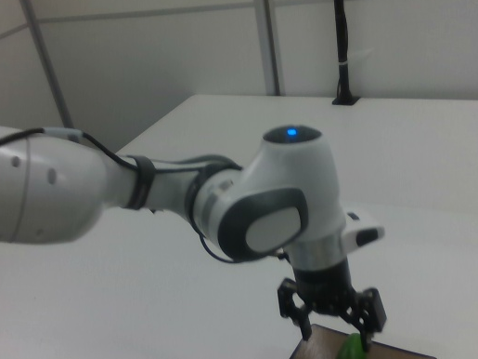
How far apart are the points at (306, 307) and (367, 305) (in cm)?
8.9
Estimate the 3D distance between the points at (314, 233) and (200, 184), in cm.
14.9
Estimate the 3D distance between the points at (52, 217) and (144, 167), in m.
0.179
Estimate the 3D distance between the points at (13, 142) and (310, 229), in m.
0.351
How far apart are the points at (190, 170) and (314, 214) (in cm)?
16.2
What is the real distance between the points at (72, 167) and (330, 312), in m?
0.429
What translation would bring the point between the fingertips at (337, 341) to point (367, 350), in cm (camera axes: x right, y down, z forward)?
3.5, 0.4, -3.6
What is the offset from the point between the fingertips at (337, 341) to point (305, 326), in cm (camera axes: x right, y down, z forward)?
-4.6, -2.0, 0.7
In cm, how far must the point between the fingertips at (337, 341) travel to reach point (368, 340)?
5.5
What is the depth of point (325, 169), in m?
0.652
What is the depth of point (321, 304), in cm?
78.4
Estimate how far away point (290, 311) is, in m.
0.834
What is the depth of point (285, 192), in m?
0.632
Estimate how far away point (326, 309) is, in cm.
78.6
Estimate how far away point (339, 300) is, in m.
0.765
